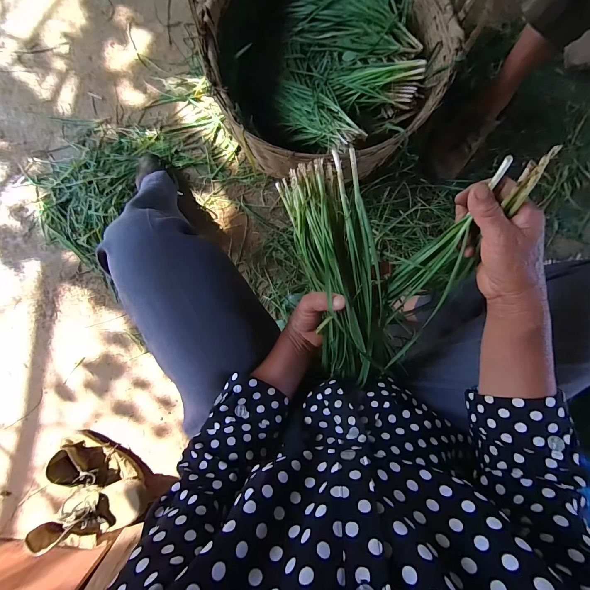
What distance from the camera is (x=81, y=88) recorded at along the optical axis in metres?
0.795

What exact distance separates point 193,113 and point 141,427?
2.732ft

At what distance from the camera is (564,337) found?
0.424m

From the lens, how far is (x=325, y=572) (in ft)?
0.641

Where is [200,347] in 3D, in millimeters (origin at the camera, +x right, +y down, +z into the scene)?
(-121, 67, 392)

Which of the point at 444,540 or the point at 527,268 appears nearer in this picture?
the point at 444,540

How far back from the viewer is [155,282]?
0.359 metres

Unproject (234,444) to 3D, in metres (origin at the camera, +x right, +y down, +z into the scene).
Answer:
(-0.071, 0.174, 0.357)

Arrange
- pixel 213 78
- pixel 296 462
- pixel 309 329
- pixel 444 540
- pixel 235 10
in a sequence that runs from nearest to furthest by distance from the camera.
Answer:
pixel 444 540
pixel 296 462
pixel 309 329
pixel 213 78
pixel 235 10

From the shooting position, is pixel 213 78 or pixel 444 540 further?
pixel 213 78

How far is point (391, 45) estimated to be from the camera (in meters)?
0.616

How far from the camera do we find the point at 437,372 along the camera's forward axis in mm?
449

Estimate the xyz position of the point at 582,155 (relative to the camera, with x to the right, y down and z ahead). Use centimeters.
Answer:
(73.8, -35.8, 78.4)

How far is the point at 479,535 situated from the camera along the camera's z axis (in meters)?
0.222

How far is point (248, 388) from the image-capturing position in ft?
1.237

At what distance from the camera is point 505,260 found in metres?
0.283

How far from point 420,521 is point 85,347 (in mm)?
857

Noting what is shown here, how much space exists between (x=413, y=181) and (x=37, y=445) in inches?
46.67

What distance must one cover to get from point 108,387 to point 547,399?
90.0 cm

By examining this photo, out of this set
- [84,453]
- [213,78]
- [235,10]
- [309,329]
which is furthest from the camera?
[84,453]

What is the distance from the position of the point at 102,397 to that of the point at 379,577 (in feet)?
2.717

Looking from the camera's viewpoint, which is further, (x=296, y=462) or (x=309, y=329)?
(x=309, y=329)

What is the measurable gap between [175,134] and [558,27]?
2.633 feet
